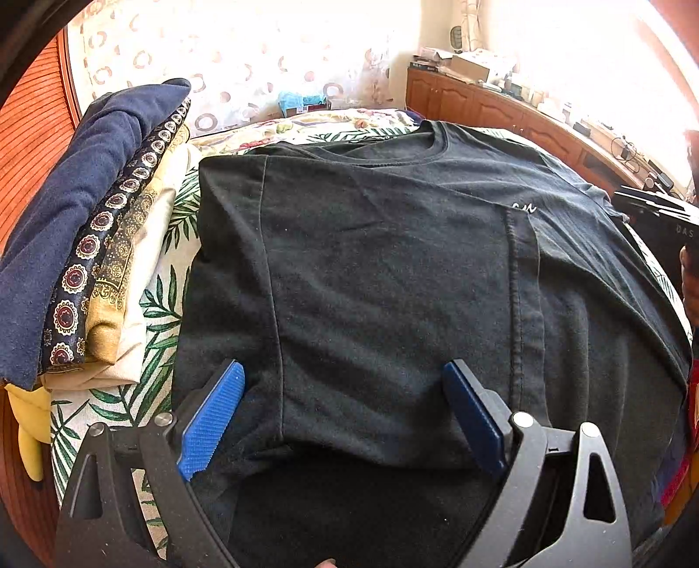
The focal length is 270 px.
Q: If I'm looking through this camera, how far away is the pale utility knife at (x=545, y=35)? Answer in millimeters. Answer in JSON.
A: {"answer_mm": null}
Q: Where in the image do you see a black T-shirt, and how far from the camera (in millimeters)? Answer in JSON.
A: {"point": [384, 271], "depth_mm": 136}
